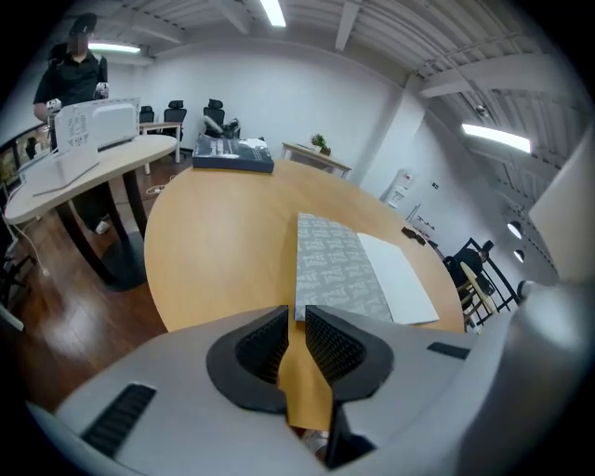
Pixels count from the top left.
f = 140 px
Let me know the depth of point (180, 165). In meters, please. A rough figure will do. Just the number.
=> 1.94
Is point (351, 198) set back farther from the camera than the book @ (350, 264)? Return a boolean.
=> true
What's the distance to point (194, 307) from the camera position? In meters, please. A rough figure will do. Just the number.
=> 0.11
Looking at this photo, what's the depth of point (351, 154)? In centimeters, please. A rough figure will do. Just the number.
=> 246
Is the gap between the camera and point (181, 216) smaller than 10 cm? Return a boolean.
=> false
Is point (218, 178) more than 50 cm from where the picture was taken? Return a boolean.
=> false
